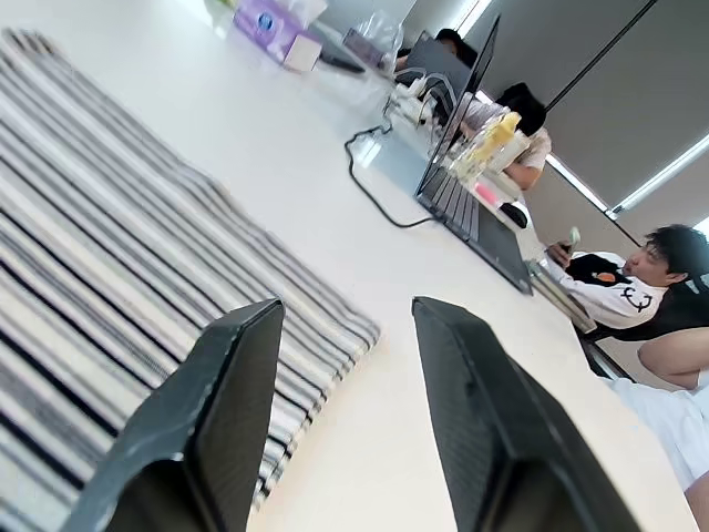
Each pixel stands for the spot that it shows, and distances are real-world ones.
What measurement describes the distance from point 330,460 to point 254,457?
12.5 centimetres

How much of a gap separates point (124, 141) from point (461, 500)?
0.304 metres

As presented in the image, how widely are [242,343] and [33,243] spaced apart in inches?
6.48

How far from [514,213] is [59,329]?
0.977m

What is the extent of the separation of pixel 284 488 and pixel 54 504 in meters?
0.087

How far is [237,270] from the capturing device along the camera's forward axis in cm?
23.4

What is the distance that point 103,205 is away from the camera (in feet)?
0.667

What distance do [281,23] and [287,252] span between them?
1.719 ft

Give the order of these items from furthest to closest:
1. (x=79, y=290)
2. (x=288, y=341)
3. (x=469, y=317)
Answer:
(x=288, y=341) > (x=79, y=290) > (x=469, y=317)

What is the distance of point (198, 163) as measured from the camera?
28.6 cm

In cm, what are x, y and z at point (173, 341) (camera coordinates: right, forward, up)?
(-9.2, 17.3, -2.9)

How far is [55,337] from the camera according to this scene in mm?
143

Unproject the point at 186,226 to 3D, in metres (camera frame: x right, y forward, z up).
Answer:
(-0.115, 0.232, 0.041)

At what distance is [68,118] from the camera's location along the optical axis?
0.232 meters

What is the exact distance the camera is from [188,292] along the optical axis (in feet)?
0.653

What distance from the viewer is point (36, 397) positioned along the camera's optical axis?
126 millimetres

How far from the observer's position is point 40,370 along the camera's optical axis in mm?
132

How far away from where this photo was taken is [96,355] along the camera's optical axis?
0.148 meters

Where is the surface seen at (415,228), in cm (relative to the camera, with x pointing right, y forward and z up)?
(9.2, 49.4, 8.4)

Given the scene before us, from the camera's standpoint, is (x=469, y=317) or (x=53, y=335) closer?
(x=469, y=317)

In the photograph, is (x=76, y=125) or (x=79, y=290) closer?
(x=79, y=290)

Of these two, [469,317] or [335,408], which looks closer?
[469,317]

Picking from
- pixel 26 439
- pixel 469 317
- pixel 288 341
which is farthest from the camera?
pixel 288 341
